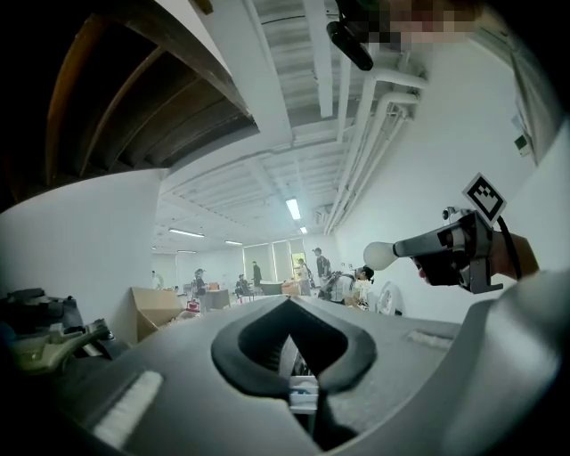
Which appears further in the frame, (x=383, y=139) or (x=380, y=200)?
(x=380, y=200)

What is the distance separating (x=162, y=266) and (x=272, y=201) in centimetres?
514.2

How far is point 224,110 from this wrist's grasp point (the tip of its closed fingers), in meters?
1.236

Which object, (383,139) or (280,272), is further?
(280,272)

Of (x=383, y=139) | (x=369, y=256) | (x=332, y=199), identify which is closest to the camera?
(x=369, y=256)

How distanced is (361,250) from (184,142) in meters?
3.409

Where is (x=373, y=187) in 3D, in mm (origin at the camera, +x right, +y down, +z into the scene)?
(1363, -653, 1823)

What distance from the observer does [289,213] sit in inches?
128.17

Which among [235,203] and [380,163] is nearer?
[380,163]

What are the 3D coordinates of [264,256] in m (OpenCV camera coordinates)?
(-0.744, 0.990, 4.731)

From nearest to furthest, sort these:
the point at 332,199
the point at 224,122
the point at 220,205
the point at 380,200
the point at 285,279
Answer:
the point at 224,122 < the point at 380,200 < the point at 220,205 < the point at 332,199 < the point at 285,279

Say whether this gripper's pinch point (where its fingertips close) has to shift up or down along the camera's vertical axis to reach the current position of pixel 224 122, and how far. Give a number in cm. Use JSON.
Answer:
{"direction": "up", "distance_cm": 92.7}

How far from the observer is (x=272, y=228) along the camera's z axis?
4.479 metres

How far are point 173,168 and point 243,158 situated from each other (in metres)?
0.907

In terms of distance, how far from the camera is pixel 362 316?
63 mm

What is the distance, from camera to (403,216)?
1.235 m

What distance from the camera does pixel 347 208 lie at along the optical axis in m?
3.018

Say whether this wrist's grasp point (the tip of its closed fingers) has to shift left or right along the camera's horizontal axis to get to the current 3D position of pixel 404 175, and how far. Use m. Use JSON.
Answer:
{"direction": "right", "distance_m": 1.229}

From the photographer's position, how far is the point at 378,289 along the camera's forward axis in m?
2.039

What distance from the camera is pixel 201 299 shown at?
3.669 m

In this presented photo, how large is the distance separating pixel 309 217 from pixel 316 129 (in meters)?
2.981

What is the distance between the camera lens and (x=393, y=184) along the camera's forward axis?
4.321 ft

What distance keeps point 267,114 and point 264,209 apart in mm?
2459

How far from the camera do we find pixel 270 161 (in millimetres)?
1742

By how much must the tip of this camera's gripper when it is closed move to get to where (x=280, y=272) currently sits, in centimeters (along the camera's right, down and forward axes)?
(-17.4, 148.2, 448.8)

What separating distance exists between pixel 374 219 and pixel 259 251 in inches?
150.79

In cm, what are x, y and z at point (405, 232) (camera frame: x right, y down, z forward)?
(137.1, 2.9, 123.9)
